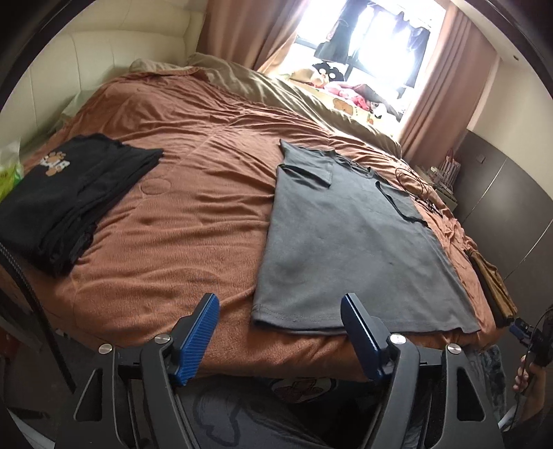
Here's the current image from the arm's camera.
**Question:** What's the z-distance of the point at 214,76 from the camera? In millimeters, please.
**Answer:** It's roughly 830 millimeters from the lens.

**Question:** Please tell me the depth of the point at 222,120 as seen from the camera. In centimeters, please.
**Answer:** Maybe 65.0 centimeters.

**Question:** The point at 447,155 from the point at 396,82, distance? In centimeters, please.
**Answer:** Approximately 94.6 centimeters.

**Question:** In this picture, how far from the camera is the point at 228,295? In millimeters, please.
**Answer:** Roughly 226 millimeters.

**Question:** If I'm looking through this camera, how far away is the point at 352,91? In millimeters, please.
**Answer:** Around 1487 millimeters.

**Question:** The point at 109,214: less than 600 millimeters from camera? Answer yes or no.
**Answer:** yes

